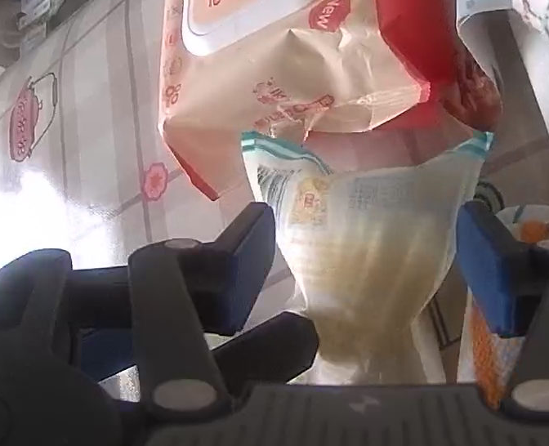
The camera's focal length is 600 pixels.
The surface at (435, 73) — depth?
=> About 16.9 cm
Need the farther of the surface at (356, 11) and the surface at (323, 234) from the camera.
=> The surface at (356, 11)
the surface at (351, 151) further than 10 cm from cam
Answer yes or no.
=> Yes
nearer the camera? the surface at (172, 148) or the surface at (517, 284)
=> The surface at (517, 284)
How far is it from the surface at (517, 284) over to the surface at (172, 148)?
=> About 16.5 cm
